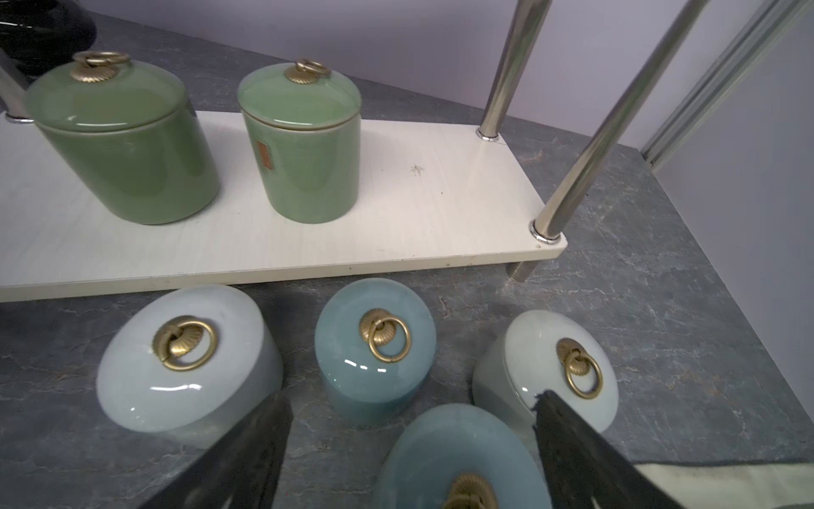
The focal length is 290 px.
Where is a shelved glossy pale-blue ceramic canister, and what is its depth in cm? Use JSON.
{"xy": [374, 373], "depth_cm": 15.9}
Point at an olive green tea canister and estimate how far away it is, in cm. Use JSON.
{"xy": [111, 110], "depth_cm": 15.6}
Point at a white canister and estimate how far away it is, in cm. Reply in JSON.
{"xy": [190, 366], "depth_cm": 13.8}
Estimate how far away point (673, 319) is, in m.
0.330
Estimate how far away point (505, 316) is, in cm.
29.3
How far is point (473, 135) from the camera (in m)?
0.371
